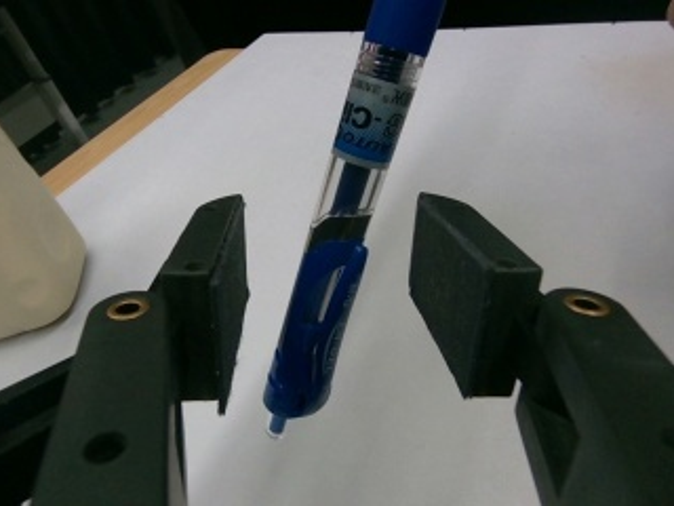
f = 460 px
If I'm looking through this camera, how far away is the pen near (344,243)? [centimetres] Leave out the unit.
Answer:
10.4
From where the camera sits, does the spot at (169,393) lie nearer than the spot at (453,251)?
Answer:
Yes
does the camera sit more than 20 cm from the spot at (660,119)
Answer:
Yes
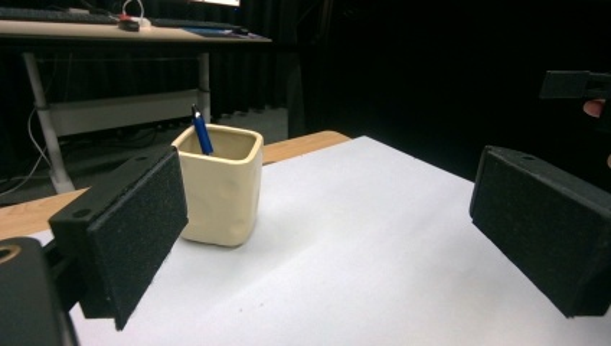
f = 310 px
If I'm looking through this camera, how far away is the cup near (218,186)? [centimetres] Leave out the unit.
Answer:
29.4
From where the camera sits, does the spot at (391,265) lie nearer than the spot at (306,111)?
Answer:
Yes
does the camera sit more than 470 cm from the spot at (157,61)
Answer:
No
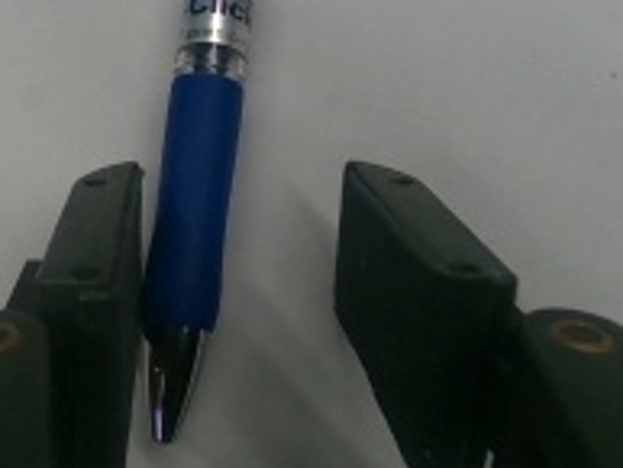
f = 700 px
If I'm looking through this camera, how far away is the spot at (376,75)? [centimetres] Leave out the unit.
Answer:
12.0
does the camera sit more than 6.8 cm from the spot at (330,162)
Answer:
Yes
